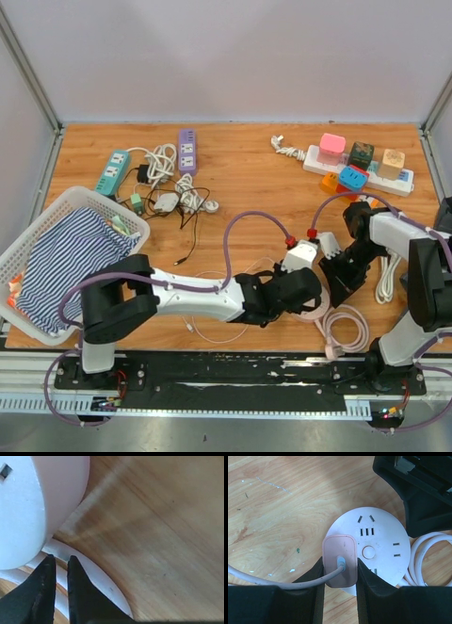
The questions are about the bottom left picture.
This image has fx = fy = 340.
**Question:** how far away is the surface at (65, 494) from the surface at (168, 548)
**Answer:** ~4.6 cm

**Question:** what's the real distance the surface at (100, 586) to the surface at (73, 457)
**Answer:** ~6.9 cm

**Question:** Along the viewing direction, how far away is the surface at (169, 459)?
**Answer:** ~10.3 cm

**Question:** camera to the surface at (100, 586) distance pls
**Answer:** ~15.3 cm

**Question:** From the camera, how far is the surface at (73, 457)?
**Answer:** ~10.2 cm

